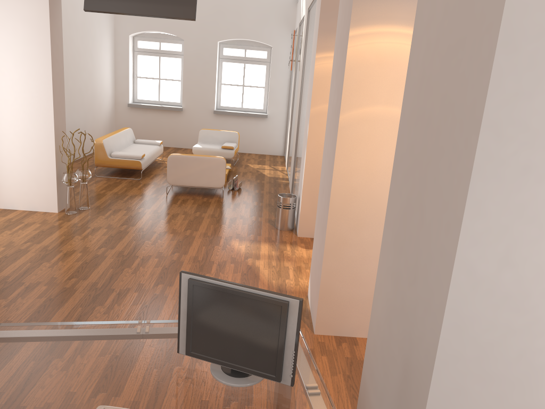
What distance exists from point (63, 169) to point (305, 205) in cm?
324

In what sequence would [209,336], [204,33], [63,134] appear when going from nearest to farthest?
[209,336], [63,134], [204,33]

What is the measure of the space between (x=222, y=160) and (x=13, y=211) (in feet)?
9.75

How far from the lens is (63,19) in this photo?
27.7 feet

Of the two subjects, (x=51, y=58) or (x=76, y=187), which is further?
(x=76, y=187)

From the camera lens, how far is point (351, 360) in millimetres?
3464

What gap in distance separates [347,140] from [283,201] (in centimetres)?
283

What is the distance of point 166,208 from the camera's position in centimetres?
678

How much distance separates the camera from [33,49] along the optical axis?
5.65 metres

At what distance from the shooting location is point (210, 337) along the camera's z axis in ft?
6.32

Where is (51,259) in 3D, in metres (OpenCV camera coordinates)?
(-2.23, 0.56, 4.76)

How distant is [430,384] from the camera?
131cm

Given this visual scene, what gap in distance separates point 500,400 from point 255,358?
896mm

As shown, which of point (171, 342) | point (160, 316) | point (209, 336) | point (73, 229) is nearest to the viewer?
point (209, 336)

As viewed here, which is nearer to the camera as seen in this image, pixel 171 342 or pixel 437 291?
pixel 437 291

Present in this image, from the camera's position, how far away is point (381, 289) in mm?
1884

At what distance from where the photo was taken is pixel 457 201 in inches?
48.1

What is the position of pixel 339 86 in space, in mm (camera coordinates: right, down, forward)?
(487, -856, 3414)

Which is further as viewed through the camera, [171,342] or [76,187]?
[76,187]

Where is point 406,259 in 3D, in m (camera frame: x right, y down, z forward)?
(0.46, 0.18, 1.60)

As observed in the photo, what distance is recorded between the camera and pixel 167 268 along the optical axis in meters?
4.77

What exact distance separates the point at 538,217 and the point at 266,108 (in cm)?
1117

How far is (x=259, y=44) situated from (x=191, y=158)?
545cm
